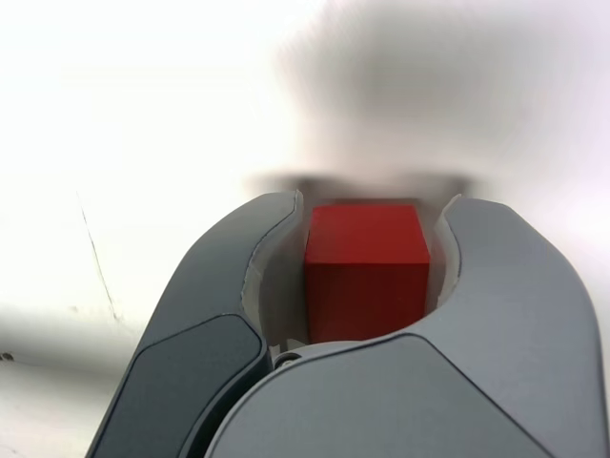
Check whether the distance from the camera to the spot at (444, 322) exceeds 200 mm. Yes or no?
No.
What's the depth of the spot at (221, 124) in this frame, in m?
Looks like 0.151 m.
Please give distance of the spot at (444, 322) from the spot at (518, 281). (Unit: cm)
roughly 2.0 cm
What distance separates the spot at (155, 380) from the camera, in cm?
6.5 cm, roughly.
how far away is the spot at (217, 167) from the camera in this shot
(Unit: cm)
The depth is 16.2 cm.
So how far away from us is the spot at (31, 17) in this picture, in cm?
Somewhere near 13.6 cm.
